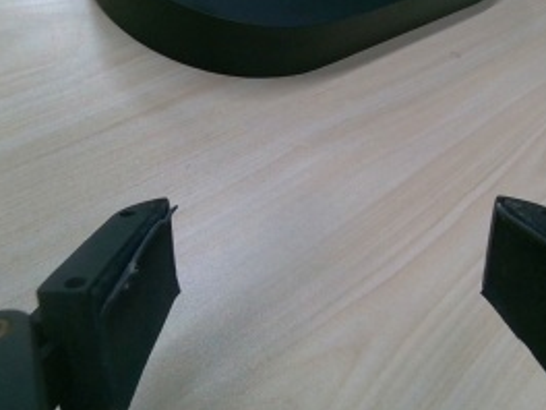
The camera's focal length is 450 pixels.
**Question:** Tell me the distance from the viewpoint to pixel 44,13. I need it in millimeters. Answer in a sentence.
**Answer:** From the viewpoint of this photo, pixel 44,13 is 196 millimeters away.

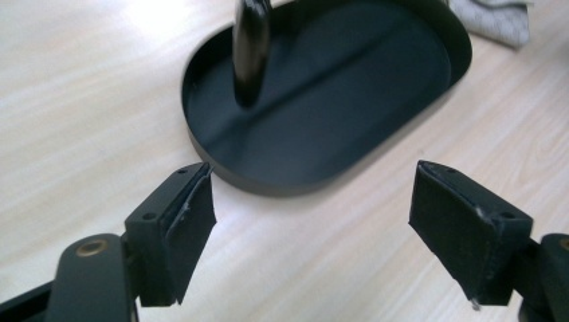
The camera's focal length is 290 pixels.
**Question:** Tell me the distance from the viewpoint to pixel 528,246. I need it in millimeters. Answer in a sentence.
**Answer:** From the viewpoint of this photo, pixel 528,246 is 66 millimeters away.

